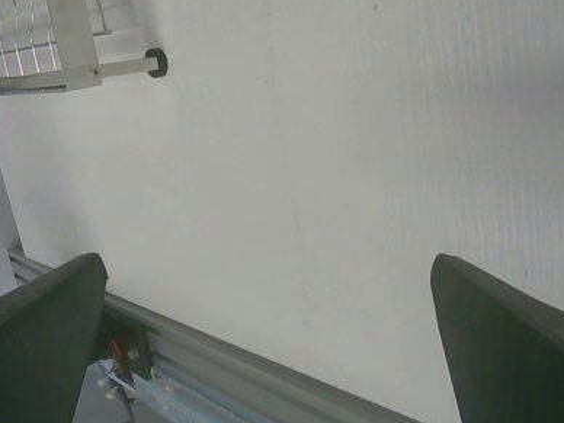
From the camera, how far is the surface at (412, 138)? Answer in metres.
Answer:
Somewhere near 0.310m.
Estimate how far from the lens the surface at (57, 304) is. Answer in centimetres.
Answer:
The surface at (57, 304) sits about 11.7cm away.
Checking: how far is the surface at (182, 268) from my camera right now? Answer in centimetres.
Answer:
Its depth is about 52.8cm.
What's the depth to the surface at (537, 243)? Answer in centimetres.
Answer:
Roughly 27.9cm.
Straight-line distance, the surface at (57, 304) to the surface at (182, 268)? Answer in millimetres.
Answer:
I get 415mm.
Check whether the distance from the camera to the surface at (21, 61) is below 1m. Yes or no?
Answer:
Yes
